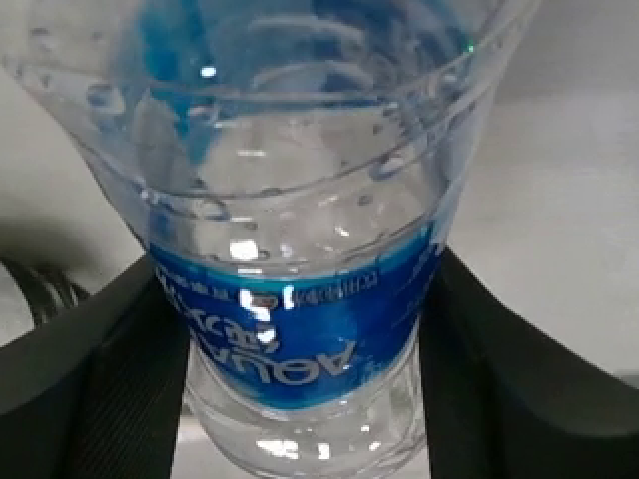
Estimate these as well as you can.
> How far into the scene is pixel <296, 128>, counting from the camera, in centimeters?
Its depth is about 9.9 cm.
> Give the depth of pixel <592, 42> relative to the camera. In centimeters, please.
14.6 cm, roughly.
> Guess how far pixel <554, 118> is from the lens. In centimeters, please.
Close to 16.8 cm.
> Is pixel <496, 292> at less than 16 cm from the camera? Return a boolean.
False
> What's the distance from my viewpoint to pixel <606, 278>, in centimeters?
Close to 23.3 cm.
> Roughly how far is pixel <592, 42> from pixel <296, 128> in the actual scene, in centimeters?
Just about 7.7 cm.
